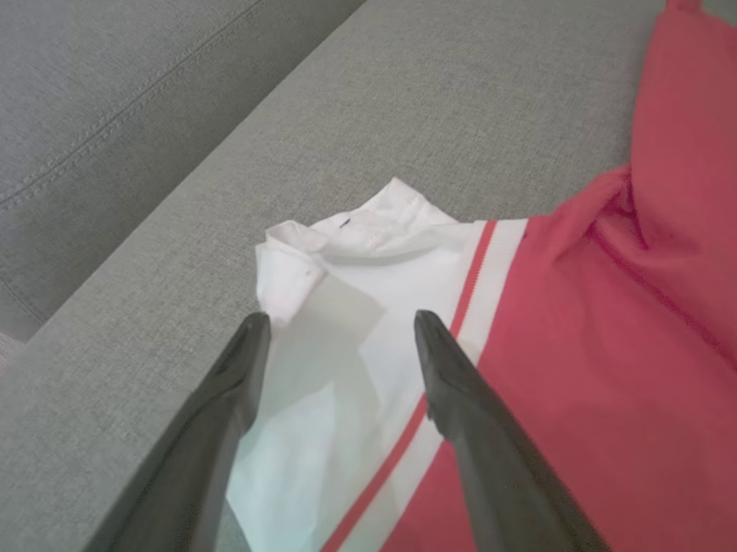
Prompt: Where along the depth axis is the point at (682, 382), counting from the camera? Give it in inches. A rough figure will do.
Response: I'd estimate 5 in.

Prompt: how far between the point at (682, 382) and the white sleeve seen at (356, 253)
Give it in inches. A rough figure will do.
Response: Estimated: 5 in.

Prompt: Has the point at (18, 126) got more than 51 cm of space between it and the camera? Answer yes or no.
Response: no

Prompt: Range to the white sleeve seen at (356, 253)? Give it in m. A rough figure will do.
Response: Roughly 0.15 m.

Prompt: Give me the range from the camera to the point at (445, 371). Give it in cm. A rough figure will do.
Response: It's about 8 cm away.

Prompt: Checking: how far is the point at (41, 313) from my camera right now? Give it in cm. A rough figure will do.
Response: Somewhere near 26 cm.

